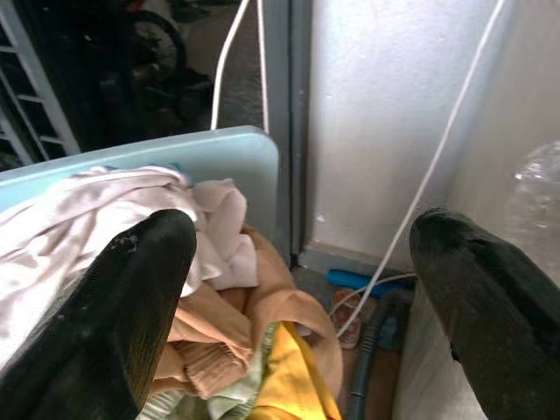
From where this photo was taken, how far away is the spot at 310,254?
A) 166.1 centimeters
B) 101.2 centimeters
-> B) 101.2 centimeters
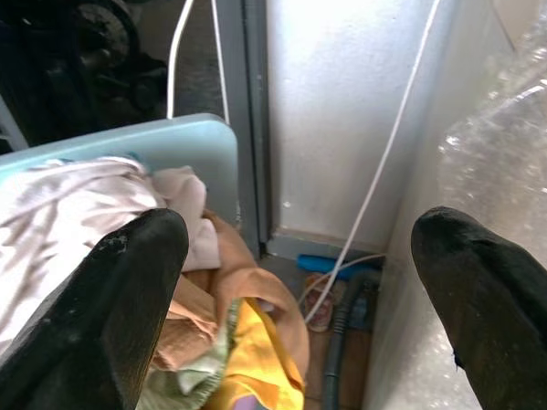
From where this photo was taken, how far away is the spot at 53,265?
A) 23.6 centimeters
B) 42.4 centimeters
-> A) 23.6 centimeters
